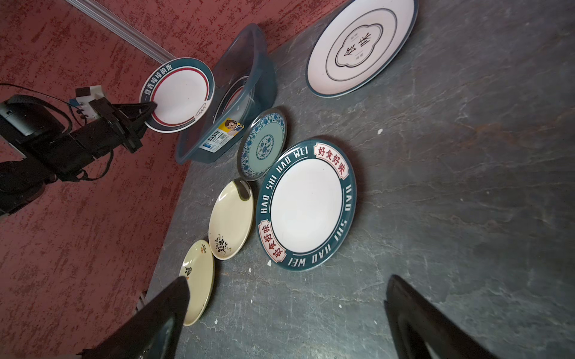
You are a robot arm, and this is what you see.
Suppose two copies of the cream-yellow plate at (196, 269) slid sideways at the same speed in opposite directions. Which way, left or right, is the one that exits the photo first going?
left
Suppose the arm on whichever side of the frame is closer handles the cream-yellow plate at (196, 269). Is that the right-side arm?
no
